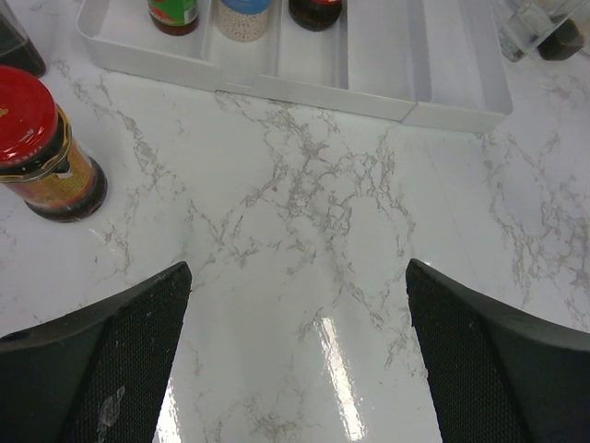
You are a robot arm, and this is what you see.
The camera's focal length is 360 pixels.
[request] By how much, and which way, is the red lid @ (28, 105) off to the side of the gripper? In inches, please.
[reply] About 6.4 in to the left, I think.
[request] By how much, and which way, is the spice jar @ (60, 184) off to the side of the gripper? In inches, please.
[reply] About 6.8 in to the left, I think.
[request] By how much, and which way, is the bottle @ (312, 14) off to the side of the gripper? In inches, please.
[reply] About 0.7 in to the right, I think.
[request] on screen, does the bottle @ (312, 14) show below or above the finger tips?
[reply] The bottle @ (312, 14) appears above the finger tips in the camera image.
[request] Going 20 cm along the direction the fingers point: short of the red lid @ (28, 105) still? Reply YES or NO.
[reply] NO
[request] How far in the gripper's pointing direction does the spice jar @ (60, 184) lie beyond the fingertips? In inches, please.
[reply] Close to 4.3 in.
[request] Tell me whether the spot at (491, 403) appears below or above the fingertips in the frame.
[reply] In the frame, the spot at (491, 403) is below the fingertips.
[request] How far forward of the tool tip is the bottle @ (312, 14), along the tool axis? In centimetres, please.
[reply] Still 38.0 cm.
